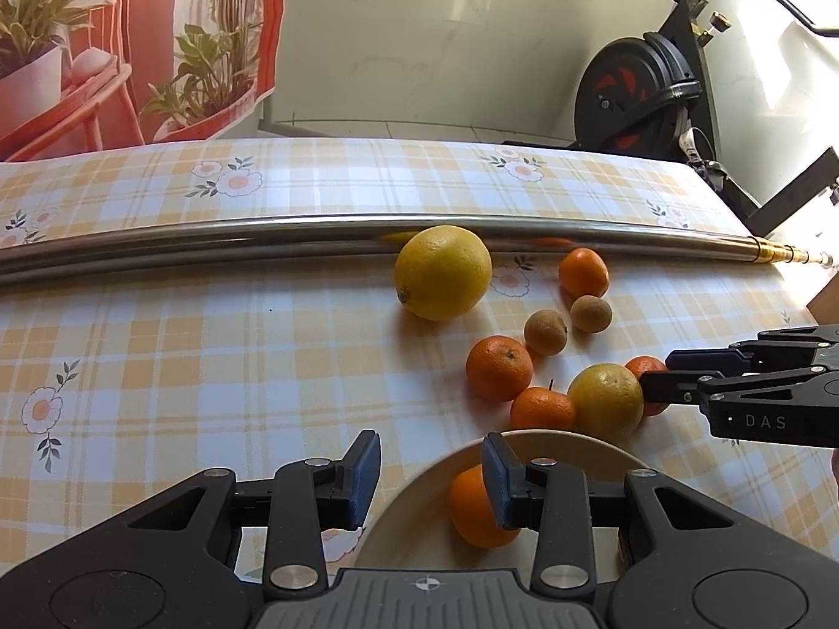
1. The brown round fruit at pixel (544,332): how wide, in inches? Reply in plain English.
Somewhere near 1.1 inches.
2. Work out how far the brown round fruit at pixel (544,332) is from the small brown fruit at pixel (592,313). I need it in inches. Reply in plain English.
Around 1.8 inches.
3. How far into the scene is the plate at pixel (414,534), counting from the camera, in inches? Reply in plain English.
Its depth is about 7.7 inches.
